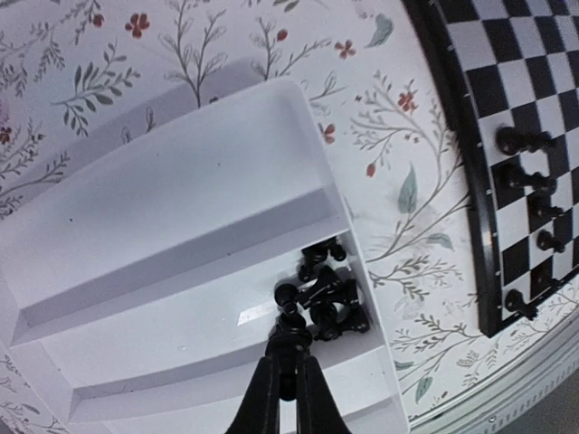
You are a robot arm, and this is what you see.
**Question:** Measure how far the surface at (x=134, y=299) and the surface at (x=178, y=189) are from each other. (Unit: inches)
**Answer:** 3.1 inches

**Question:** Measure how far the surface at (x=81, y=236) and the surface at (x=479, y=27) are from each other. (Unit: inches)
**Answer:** 11.7 inches

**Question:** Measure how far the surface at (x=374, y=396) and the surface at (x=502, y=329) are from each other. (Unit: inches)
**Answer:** 4.7 inches

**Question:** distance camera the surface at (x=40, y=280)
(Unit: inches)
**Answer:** 6.9 inches

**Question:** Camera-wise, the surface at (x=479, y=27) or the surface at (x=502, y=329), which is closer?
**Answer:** the surface at (x=479, y=27)

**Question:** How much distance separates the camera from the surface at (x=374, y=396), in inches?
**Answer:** 8.5 inches

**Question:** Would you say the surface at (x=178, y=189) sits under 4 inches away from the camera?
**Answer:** no

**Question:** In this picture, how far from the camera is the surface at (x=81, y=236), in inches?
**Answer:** 6.8 inches

